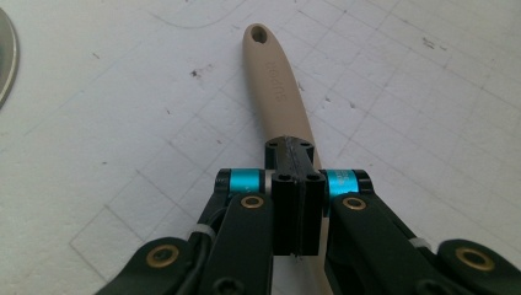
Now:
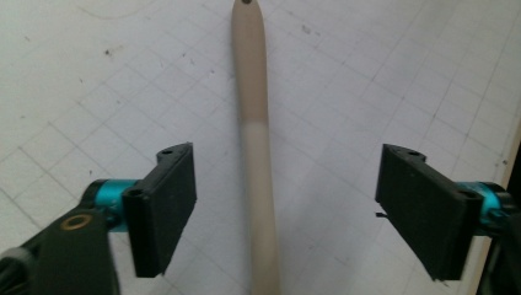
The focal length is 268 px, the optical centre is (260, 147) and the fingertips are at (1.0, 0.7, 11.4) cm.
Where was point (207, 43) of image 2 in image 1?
[314, 61]
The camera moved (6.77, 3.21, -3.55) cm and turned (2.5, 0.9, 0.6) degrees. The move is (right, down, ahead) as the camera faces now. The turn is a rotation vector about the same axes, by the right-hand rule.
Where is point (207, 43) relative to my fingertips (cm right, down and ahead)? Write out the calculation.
In image 1: (314, 61)
Lens distortion: small
With the camera's turn undone = (314, 61) rotated by (-2.5, -0.9, -0.6) degrees = (308, 73)
Shift in x = 308 - 207 = 101 px
Pixels from centre = 308 - 260 = 48 px
Depth = (focal length * move right - pixels from centre * move ahead) / shift = (268 * 6.77 - 48 * (-3.55)) / 101 = (1814.36 - (-170.4)) / 101 = 1984.76 / 101 = 19.7 cm
Right of the camera = (x - centre x) * depth / focal length = (207 - 260) * 19.7 / 268 = -3.9 cm
Down from the camera = (y - centre y) * depth / focal length = (43 - 147) * 19.7 / 268 = -7.6 cm
From the fingertips = (right, down, depth) - fingertips = (-3.9, -7.6, 19.7) - (1.0, 0.7, 11.4) = (-4.9, -8.3, 8.3) cm
Between the fingers? no
